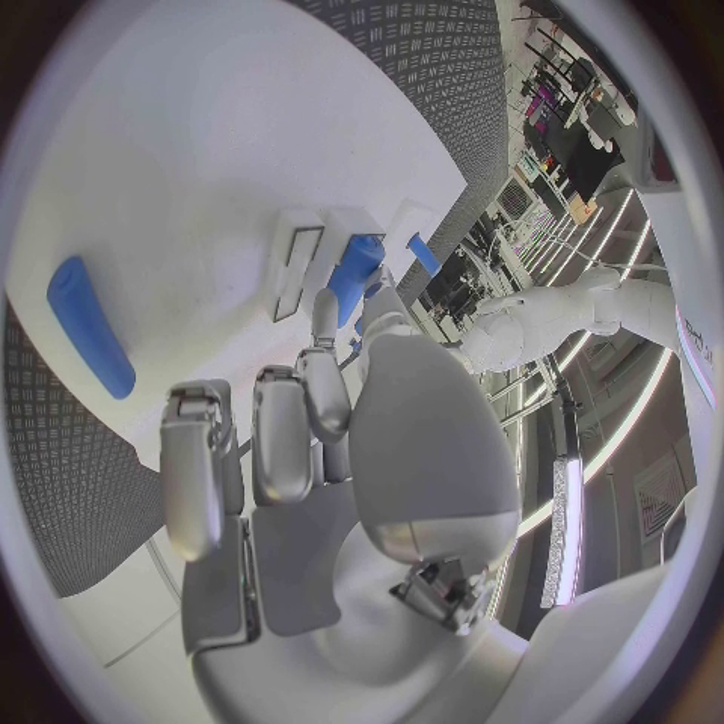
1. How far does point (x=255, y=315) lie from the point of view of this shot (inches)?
4.8
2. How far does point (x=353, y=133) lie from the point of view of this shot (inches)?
2.9
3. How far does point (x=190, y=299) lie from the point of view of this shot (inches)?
2.9
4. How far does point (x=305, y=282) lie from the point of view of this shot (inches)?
4.6
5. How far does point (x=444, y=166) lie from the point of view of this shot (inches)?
6.0
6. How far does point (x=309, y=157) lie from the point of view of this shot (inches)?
2.8
